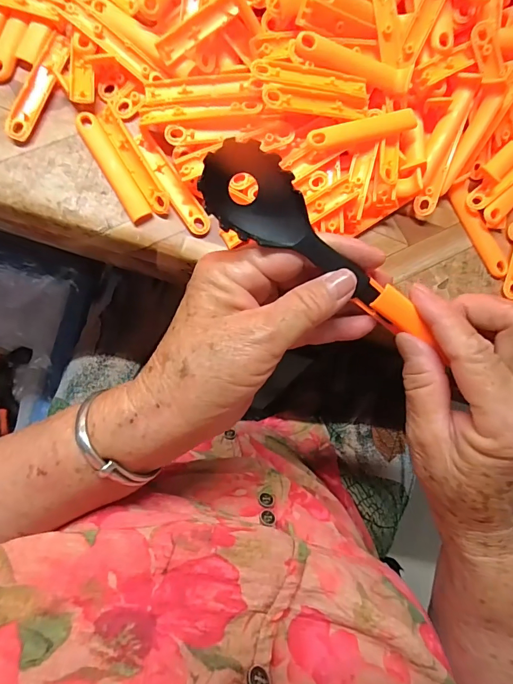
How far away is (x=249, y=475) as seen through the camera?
0.955 feet

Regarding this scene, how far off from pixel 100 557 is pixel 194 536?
4.3 cm

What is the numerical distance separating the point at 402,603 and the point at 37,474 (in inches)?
8.50

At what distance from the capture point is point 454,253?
287 millimetres

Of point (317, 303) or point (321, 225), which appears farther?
point (321, 225)

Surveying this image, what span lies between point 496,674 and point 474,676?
0.049 feet

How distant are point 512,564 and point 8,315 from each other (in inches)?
26.59

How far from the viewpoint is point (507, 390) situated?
0.600 feet

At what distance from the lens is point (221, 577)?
0.192 m

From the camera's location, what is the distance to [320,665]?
197 millimetres

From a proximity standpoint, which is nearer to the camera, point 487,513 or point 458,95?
point 487,513

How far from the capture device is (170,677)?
0.164 meters

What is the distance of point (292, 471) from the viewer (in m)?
0.356

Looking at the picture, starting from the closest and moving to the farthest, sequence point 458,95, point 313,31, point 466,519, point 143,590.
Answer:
point 143,590 < point 466,519 < point 313,31 < point 458,95

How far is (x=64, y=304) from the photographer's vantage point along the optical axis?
1.744 ft

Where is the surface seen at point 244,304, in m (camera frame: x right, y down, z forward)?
(-0.006, -0.018, 0.192)

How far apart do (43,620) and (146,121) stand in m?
0.266

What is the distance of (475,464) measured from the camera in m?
0.189

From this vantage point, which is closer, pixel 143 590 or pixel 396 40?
pixel 143 590

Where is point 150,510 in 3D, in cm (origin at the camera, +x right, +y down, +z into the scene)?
(-6.1, 9.7, 23.1)

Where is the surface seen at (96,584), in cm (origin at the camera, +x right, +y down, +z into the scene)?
(-7.1, 10.8, 17.8)

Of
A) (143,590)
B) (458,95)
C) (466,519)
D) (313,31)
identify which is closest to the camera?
(143,590)

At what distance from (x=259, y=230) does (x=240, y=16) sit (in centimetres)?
15.6
